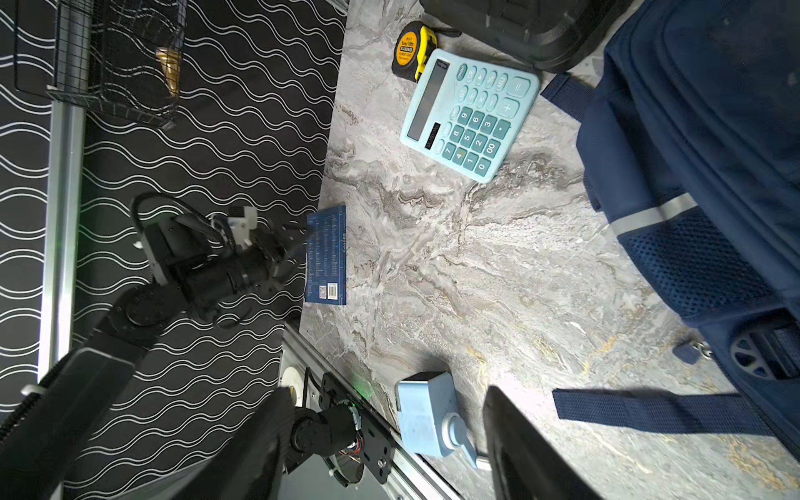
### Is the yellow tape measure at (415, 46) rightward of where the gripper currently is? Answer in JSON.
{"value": true}

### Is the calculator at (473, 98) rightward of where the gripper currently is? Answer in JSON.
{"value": true}

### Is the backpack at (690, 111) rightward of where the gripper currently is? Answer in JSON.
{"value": true}

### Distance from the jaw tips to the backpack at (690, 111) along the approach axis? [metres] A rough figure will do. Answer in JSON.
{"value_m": 0.14}

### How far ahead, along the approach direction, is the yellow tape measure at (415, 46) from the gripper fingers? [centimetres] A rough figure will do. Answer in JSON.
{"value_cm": 42}

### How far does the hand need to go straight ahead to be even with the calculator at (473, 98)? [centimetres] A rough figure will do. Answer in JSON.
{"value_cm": 33}

